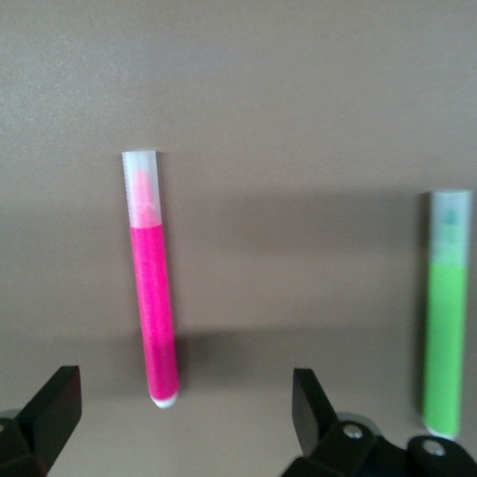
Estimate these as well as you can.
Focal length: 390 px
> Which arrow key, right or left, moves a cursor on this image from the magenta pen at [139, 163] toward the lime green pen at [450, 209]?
right
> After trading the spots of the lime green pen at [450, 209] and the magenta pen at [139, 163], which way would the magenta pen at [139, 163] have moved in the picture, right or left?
right
